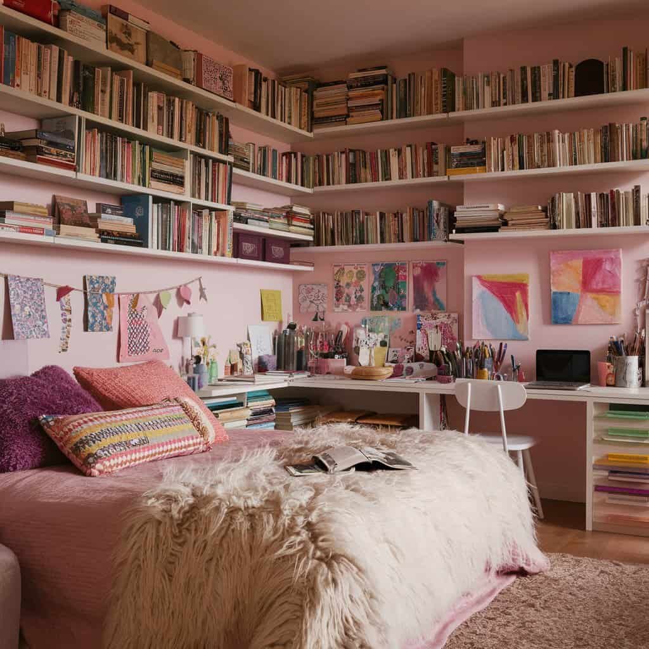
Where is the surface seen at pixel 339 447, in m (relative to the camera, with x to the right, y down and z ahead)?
(0.05, 0.42, 2.53)

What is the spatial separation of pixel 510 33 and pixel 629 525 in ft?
9.41

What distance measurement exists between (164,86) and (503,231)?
80.6 inches

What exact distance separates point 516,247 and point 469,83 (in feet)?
3.36

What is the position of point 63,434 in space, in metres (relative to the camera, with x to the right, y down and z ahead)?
(-0.91, 0.38, 2.58)

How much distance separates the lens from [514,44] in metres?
4.44

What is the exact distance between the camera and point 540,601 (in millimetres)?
2754

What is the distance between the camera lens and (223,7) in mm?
4043

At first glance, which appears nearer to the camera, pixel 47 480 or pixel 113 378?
pixel 47 480

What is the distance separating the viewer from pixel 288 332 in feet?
16.3

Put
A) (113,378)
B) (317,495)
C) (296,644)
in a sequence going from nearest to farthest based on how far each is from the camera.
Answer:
(296,644)
(317,495)
(113,378)

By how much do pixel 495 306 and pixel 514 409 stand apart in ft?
2.38

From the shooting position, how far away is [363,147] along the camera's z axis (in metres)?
5.03

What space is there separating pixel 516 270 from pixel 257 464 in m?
2.58

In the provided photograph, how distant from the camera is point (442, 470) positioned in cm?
254

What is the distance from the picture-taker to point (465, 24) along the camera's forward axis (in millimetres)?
4320

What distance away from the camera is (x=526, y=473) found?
4.19 m

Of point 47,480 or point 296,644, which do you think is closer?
point 296,644

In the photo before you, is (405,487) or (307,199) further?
(307,199)

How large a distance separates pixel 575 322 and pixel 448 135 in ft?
4.68

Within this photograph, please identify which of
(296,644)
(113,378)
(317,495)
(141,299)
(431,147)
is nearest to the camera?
(296,644)

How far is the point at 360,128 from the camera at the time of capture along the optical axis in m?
4.84

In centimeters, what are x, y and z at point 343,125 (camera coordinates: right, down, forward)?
(13, -132, 491)
